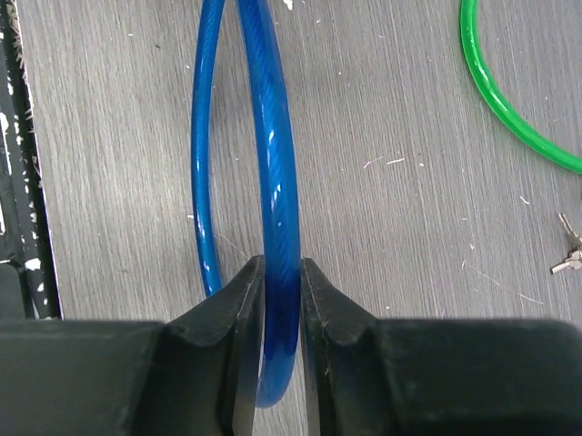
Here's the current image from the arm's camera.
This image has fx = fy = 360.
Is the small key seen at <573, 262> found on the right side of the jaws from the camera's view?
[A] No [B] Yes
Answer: B
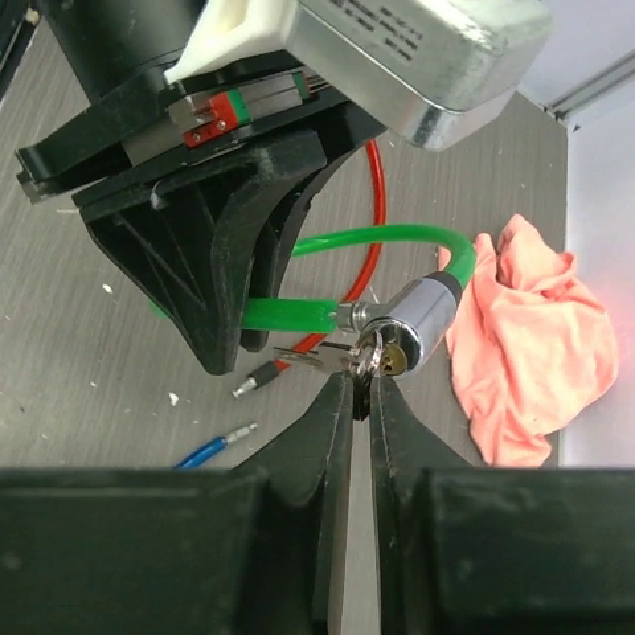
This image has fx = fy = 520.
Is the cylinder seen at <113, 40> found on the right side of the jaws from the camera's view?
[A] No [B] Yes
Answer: A
